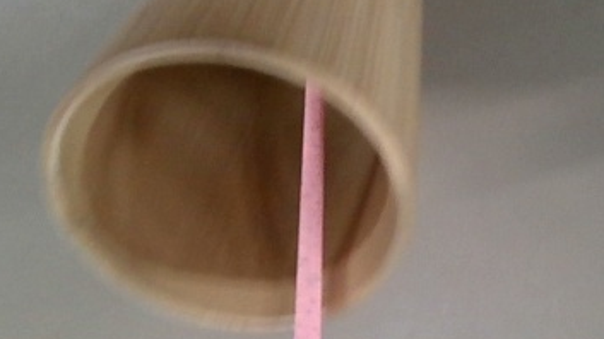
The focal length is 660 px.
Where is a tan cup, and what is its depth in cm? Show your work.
Location: (296, 16)
Edge pixels: (147, 0), (409, 215)
Span in the image = sqrt((409 - 147)^2 + (215 - 0)^2) = 339 px
True span: about 8.0 cm
Distance = focal length * true span / span in the image = 660 * 8.0 / 339 = 15.6 cm
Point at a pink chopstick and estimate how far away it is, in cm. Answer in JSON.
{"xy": [308, 286], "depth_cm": 16.3}
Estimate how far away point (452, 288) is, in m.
0.334
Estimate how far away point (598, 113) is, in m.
0.259
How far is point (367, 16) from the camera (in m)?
0.161
